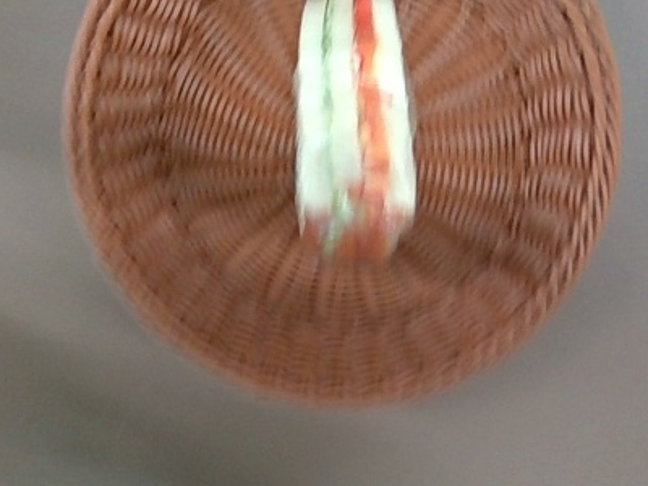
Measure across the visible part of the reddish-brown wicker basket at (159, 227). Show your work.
Actual size ≈ 29.0 cm
Edge pixels: (70, 152), (618, 152)
Apparent size = 618 − 70 = 548 px
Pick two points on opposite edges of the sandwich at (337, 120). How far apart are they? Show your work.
Actual size ≈ 5.2 cm
Edge pixels: (297, 121), (411, 119)
Apparent size = √((411 − 297)² + (121 − 119)²) = 114 px
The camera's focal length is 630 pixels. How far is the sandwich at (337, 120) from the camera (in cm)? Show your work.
Distance from the camera = focal length × actual size ÷ apparent size = 630 × 5.2 ÷ 114 = 28.7 cm
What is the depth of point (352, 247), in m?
0.28
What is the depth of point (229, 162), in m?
0.38
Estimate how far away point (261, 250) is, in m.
0.39
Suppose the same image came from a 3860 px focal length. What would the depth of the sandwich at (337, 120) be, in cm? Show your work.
Distance from the camera = focal length × actual size ÷ apparent size = 3860 × 5.2 ÷ 114 = 176.1 cm
